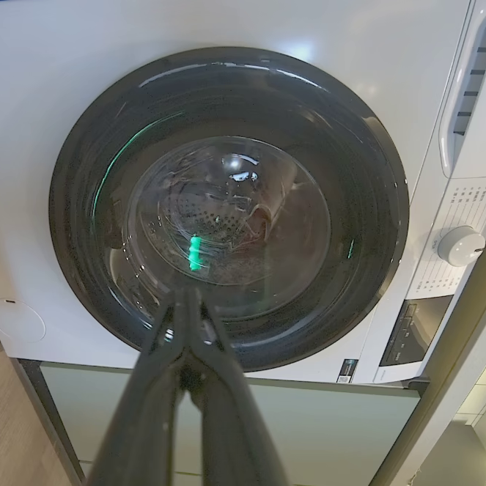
From the image, the width of the white dial is estimated at 5.6 cm.
The estimated depth of the white dial from the camera is 46.6 cm.
